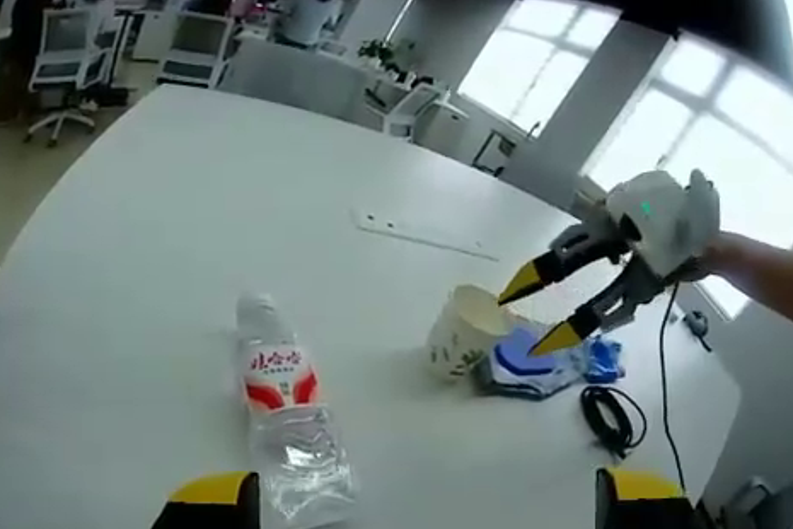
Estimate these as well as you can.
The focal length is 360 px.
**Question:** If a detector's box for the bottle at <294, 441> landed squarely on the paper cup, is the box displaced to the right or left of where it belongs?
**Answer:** right

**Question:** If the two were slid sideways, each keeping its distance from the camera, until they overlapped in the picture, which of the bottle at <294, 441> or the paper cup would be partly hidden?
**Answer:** the paper cup

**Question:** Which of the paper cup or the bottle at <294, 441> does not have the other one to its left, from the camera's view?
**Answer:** the bottle

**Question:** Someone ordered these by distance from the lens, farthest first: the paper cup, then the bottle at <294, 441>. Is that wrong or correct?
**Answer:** correct

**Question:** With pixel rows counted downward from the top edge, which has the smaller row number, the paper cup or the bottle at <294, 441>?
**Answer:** the paper cup

